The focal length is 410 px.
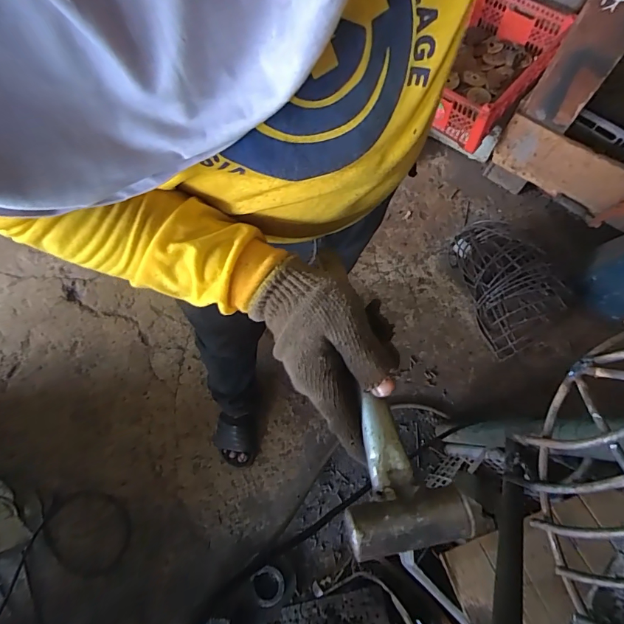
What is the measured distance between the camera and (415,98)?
10.63 inches

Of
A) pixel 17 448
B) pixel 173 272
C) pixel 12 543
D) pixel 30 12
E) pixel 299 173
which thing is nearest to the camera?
pixel 30 12

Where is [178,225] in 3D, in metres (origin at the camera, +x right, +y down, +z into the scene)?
(-0.100, -0.065, 0.309)

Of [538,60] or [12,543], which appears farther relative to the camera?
[538,60]

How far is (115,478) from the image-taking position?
1056 mm

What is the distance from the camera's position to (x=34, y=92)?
192 millimetres

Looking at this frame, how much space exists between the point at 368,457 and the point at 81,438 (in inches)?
44.28

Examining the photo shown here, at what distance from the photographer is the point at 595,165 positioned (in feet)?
3.502

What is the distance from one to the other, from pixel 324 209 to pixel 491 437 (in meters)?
0.634

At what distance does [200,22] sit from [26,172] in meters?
0.112

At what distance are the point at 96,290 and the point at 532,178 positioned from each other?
53.43 inches

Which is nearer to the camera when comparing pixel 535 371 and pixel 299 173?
pixel 299 173

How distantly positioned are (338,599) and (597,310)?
41.18 inches

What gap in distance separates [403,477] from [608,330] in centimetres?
122.1

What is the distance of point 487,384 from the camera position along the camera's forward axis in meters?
1.150

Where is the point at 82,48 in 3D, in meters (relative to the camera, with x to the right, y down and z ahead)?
(-0.099, -0.114, 0.178)

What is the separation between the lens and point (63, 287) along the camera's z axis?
125.1cm

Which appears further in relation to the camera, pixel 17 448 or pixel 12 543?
pixel 17 448

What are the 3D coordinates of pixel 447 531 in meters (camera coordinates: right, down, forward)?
(0.077, 0.125, 0.235)

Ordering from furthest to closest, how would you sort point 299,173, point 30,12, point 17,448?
point 17,448 → point 299,173 → point 30,12

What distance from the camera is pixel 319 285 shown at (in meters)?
0.300

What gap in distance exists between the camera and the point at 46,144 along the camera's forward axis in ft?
0.670

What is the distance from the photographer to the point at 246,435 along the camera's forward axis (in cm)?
107.7
